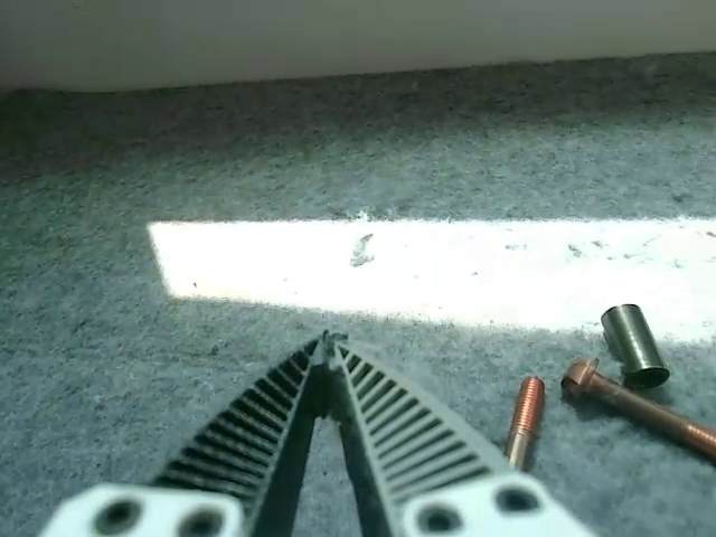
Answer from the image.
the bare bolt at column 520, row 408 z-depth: 21.3 cm
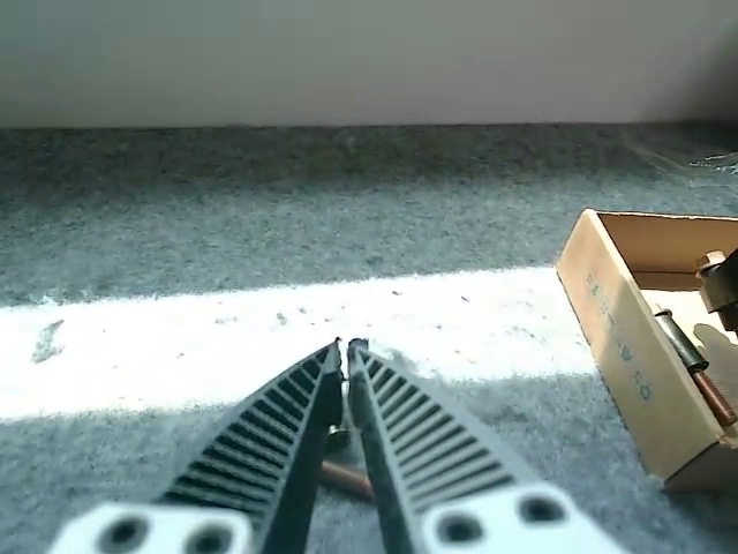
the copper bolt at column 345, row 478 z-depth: 22.4 cm
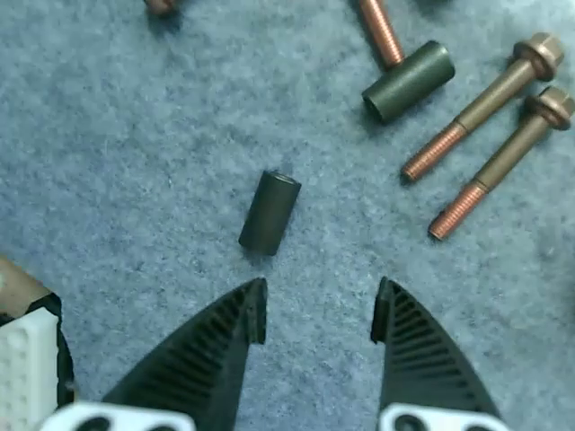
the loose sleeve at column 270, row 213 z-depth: 17.1 cm
